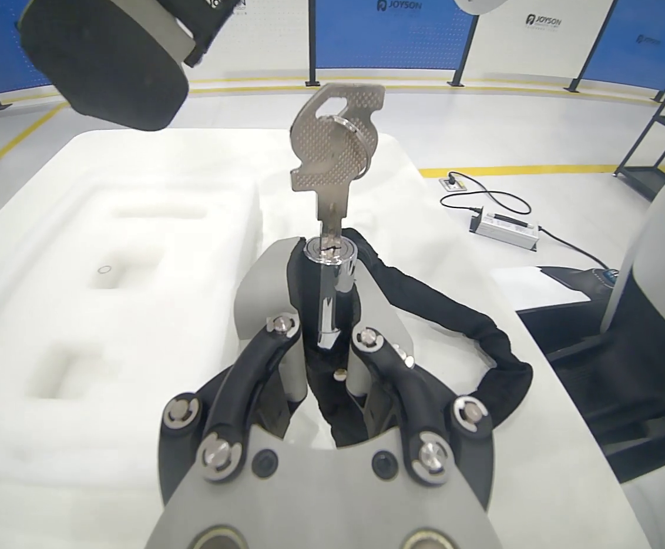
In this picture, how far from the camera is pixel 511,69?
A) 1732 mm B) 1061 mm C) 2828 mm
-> C
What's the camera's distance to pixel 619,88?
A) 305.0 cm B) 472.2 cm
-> A
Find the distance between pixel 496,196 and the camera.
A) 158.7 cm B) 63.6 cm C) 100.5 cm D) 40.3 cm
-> A
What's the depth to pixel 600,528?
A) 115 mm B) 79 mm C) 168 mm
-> C
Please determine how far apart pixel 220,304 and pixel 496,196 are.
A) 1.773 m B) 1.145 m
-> A
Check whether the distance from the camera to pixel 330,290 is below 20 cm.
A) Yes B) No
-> A
